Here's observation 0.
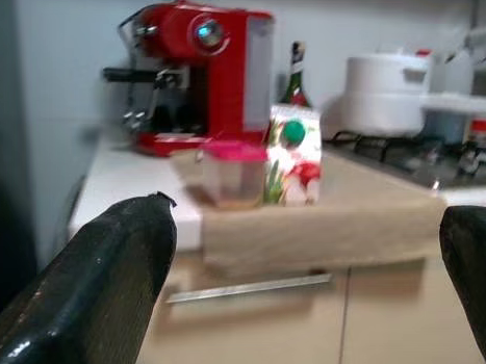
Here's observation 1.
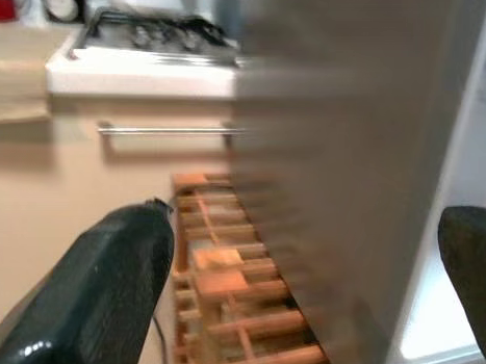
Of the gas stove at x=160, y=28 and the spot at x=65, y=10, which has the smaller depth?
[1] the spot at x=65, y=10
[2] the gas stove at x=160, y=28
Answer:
[2]
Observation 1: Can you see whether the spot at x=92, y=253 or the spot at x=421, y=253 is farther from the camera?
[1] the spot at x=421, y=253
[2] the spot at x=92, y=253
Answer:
[1]
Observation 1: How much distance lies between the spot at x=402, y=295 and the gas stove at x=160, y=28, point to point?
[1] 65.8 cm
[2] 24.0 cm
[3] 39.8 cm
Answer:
[1]
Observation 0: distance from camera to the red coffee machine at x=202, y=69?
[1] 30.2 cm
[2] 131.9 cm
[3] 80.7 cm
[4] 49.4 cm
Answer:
[3]
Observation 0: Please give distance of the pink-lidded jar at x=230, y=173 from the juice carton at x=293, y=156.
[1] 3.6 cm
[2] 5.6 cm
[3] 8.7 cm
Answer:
[3]
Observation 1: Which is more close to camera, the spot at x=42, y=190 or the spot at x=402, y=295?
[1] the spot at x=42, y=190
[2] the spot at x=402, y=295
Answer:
[2]
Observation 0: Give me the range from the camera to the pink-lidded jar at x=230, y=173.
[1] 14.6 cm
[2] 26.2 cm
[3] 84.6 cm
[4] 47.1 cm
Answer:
[4]
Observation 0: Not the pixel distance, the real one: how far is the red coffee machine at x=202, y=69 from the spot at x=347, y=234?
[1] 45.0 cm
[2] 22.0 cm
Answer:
[1]
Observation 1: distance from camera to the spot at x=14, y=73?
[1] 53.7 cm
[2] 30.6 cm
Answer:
[1]
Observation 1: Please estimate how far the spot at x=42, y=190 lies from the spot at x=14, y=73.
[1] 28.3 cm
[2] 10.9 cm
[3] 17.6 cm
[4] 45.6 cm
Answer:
[3]
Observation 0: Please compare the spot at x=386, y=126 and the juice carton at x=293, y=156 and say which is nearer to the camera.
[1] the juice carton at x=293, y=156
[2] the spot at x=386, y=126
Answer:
[1]
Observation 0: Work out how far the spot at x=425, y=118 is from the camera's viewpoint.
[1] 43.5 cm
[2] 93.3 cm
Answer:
[2]
